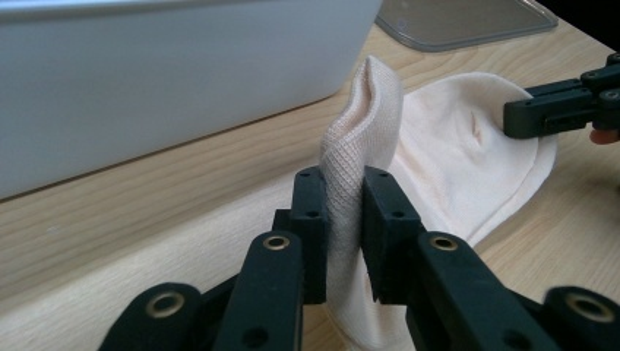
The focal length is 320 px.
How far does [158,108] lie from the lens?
13.3 centimetres

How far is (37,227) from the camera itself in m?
0.124

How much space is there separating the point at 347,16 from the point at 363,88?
4.6cm

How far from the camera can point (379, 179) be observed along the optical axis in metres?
0.096

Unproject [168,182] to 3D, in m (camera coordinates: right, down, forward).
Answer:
(-0.067, 0.003, 0.149)

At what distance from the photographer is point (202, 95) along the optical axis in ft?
0.465

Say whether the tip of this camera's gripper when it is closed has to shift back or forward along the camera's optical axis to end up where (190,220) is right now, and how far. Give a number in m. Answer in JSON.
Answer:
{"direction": "forward", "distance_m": 0.028}

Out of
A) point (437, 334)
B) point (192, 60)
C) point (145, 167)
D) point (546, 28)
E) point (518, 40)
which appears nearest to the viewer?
point (437, 334)

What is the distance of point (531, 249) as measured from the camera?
7.07 inches

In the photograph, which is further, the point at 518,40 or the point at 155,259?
the point at 518,40

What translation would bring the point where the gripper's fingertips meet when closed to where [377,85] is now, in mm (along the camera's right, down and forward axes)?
(18, -45, 17)

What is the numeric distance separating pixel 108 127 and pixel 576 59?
19.12 inches

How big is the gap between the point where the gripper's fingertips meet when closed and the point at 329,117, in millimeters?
102

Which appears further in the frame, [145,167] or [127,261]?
[145,167]

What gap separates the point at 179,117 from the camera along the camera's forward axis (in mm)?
144

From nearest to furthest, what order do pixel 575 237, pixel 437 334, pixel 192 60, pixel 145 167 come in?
pixel 437 334 < pixel 192 60 < pixel 145 167 < pixel 575 237

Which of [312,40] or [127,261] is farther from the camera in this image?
[312,40]

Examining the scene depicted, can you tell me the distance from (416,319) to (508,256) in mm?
131

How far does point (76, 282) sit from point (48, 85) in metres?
0.070

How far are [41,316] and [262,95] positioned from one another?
12.7cm

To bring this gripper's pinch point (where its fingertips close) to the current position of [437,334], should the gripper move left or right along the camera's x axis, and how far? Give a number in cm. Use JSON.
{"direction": "right", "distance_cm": 1.7}

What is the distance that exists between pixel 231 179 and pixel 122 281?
0.209 ft

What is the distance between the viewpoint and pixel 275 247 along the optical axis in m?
0.071

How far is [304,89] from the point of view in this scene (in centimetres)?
18.8

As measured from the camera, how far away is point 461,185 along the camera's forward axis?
179mm

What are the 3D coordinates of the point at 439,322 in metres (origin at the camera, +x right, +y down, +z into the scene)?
(0.027, 0.031, 0.066)

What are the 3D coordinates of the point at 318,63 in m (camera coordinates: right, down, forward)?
(0.004, -0.062, 0.173)
